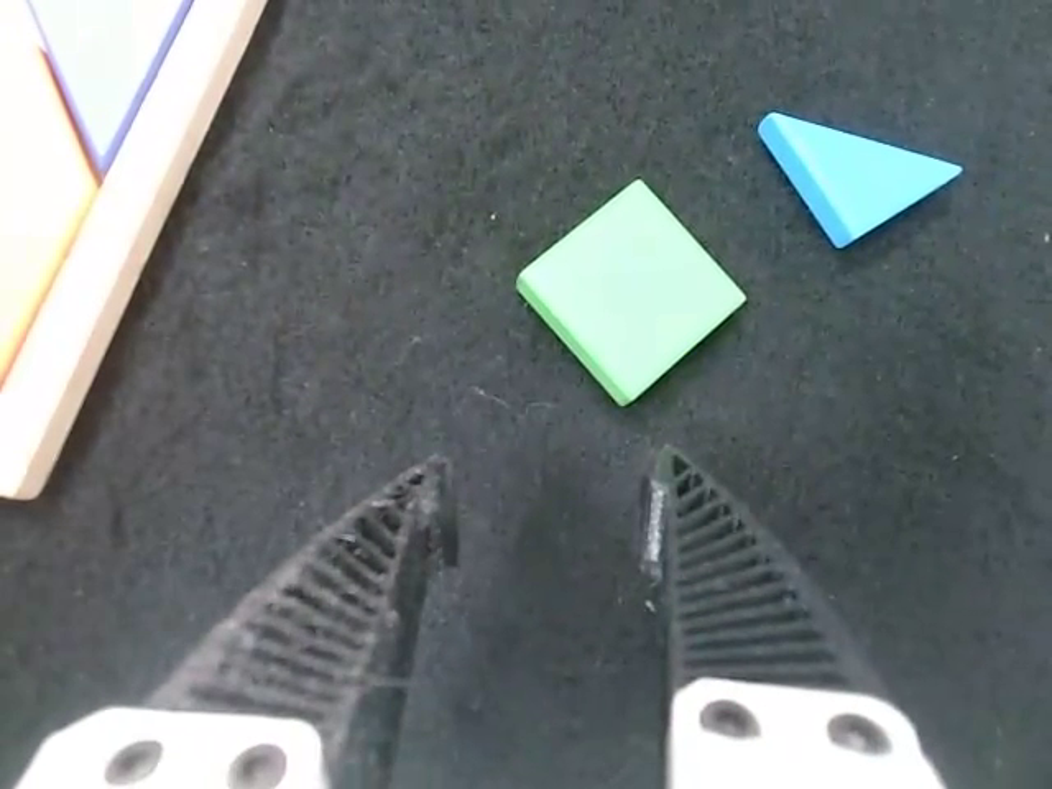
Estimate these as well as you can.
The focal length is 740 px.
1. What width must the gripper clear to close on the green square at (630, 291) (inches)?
Close to 1.4 inches.
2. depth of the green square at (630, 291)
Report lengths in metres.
Looks like 0.157 metres.
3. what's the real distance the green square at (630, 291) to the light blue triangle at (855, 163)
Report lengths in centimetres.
Looks like 6.2 centimetres.
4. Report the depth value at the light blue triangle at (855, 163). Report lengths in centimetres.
The light blue triangle at (855, 163) sits about 16.9 centimetres away.
